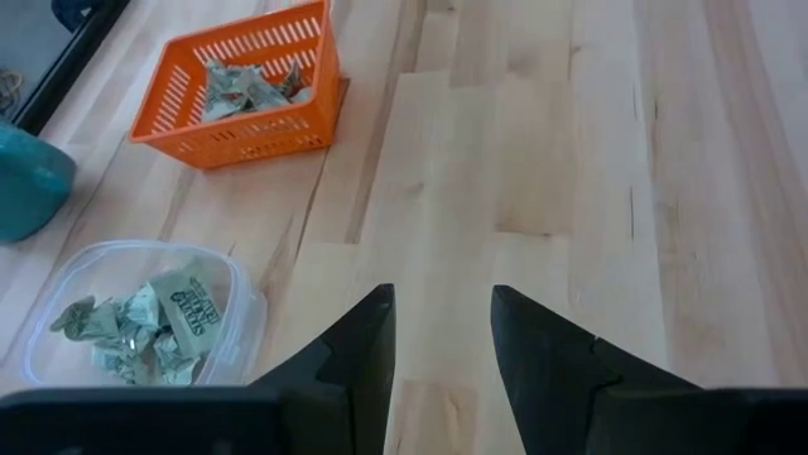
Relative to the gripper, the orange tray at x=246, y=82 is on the left.
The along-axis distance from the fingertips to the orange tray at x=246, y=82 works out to 26.7 centimetres.
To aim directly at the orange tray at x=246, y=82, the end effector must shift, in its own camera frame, up.
